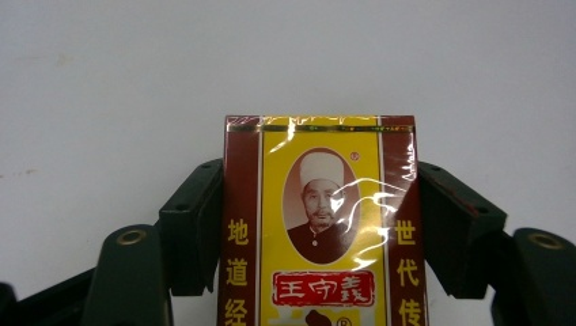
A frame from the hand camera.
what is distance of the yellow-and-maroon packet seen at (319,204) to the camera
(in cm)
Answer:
The camera is 8 cm from the yellow-and-maroon packet seen at (319,204).
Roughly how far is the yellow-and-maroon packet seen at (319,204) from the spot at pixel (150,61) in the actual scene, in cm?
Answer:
Around 14 cm, point to point.
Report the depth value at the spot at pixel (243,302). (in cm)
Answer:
The depth is 8 cm.
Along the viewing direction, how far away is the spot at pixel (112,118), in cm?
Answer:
Its depth is about 15 cm.
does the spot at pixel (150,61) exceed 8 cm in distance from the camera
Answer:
yes
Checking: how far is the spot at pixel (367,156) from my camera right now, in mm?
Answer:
Roughly 88 mm from the viewpoint.
